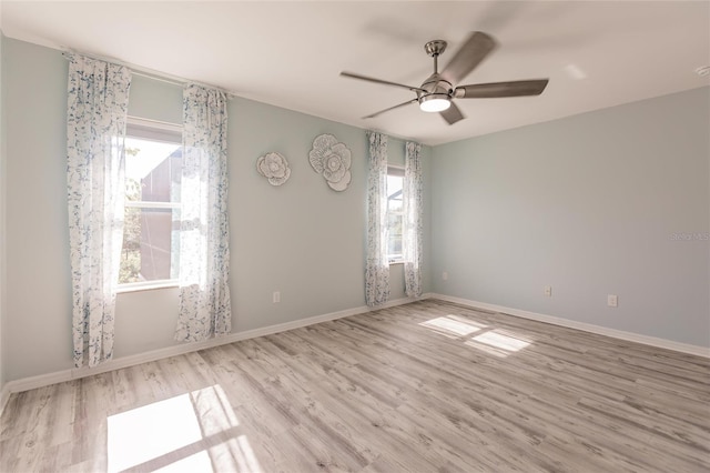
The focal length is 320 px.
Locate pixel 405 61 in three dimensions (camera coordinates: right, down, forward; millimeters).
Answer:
(423, -1465, 2680)

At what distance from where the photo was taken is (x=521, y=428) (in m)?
1.98

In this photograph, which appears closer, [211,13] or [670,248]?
[211,13]

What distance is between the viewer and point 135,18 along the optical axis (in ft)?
6.97

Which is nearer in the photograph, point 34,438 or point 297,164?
point 34,438

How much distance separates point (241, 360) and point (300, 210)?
70.5 inches

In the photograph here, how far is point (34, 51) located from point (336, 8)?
2338 millimetres

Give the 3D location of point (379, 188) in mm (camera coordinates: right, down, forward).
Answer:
(363, -701, 4645)

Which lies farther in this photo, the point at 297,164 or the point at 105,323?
the point at 297,164

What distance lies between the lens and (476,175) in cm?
494

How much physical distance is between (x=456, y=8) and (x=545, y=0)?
0.51 meters

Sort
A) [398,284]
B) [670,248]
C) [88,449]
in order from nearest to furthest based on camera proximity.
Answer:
[88,449], [670,248], [398,284]

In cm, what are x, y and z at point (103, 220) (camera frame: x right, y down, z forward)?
(-204, -13, 260)

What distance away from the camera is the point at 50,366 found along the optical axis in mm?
2494

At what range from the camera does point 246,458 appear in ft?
5.65

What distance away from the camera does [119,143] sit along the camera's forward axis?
2676 millimetres

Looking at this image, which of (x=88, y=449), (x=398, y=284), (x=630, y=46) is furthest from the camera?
(x=398, y=284)

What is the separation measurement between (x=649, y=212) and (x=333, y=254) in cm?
359

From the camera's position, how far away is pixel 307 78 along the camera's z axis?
3.01 m

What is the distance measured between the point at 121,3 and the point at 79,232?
168 centimetres

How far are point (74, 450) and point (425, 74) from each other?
11.9 ft

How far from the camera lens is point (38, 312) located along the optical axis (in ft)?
8.05

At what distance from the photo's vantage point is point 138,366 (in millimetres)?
2807
